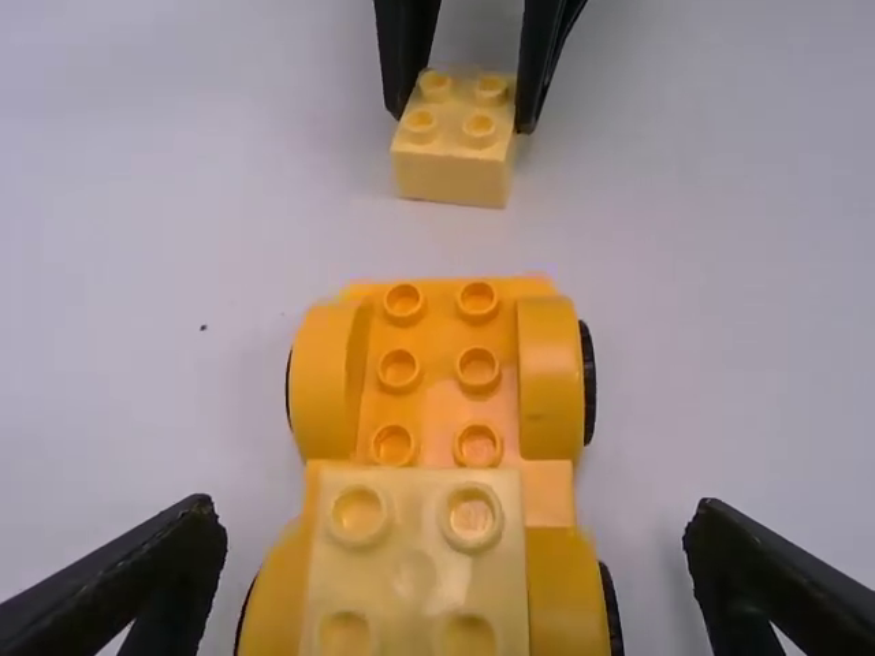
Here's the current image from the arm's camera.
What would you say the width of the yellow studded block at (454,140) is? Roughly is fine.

Roughly 3 centimeters.

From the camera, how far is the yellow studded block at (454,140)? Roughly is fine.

Its depth is about 15 centimeters.

